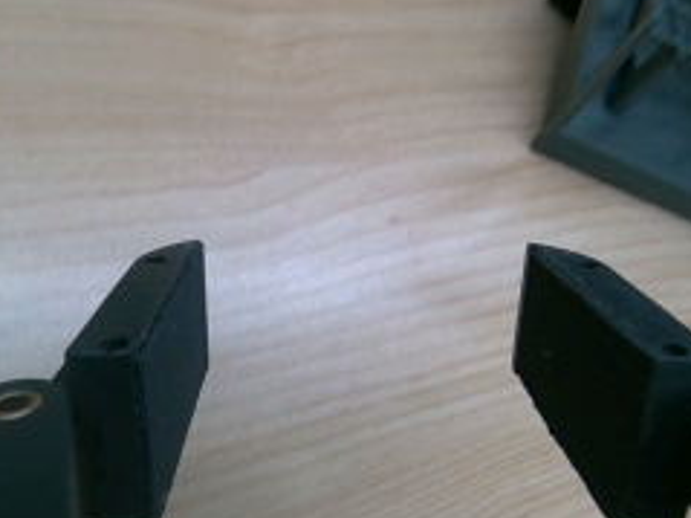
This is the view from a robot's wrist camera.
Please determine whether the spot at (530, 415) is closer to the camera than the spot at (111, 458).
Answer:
no
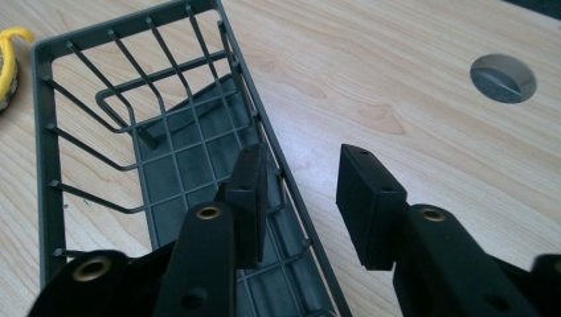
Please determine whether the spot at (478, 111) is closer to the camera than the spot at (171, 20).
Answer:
no
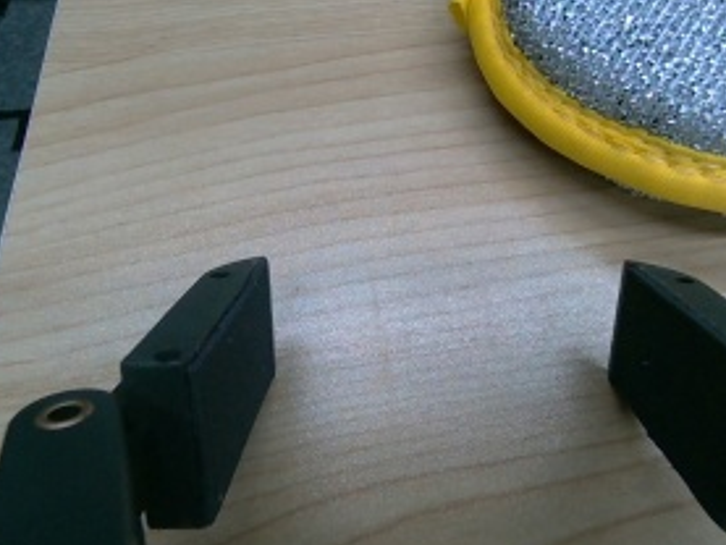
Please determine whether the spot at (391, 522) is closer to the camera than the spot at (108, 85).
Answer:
yes
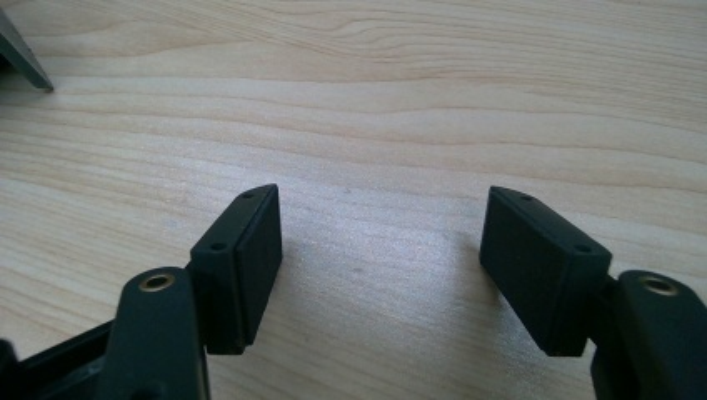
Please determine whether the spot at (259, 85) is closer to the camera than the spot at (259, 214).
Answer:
no
